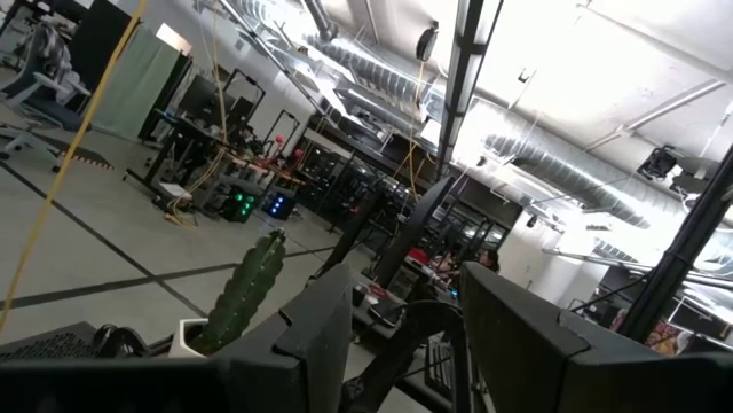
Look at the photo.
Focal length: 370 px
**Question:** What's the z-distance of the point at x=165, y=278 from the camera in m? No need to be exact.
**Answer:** Estimated at 2.8 meters.

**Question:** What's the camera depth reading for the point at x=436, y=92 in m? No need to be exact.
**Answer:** Roughly 4.4 meters.

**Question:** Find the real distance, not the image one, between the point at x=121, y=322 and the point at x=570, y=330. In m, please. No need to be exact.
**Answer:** Estimated: 2.6 meters.

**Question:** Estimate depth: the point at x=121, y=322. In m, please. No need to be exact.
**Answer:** That's 2.1 meters.

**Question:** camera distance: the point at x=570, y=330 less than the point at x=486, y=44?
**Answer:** Yes.

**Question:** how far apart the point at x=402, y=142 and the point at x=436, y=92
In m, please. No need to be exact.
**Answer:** It comes to 1.3 meters.

